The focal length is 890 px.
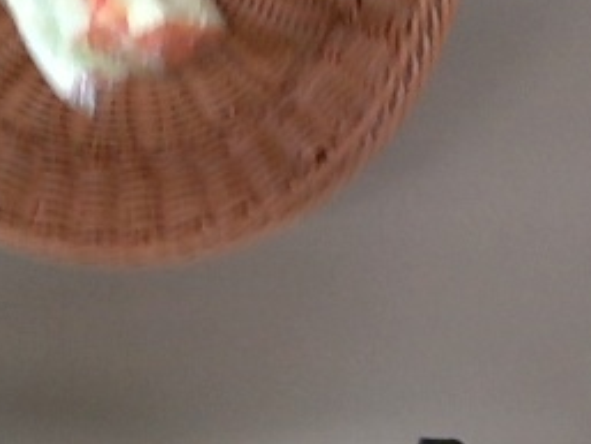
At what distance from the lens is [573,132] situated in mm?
462

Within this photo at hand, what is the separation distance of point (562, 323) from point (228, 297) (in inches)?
7.40

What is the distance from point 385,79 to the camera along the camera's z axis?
38.7 centimetres

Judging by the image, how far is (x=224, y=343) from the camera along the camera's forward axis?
1.664 feet

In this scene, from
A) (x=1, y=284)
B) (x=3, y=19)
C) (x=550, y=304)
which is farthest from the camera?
(x=550, y=304)

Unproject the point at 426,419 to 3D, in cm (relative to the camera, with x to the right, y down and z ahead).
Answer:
(7.6, 11.6, 54.2)

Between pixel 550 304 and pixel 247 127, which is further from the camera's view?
pixel 550 304

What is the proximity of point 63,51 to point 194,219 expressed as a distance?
0.458 feet

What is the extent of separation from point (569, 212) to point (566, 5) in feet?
0.369

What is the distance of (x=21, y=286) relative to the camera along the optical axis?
1.578ft

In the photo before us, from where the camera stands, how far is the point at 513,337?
0.519 metres

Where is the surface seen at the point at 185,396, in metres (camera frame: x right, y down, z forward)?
(-0.065, 0.101, 0.522)

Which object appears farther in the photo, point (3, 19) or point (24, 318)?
point (24, 318)

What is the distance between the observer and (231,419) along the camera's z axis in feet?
1.748

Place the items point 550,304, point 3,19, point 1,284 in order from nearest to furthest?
1. point 3,19
2. point 1,284
3. point 550,304

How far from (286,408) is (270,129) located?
18.7 cm

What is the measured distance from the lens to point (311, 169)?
405 millimetres

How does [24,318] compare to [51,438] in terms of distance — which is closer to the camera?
[24,318]

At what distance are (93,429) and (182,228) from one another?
0.177 m

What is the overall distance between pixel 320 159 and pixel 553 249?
161 millimetres

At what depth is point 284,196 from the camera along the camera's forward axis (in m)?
0.407

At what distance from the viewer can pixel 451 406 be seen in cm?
53.9

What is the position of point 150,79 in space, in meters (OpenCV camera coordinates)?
(-0.070, -0.069, 0.421)
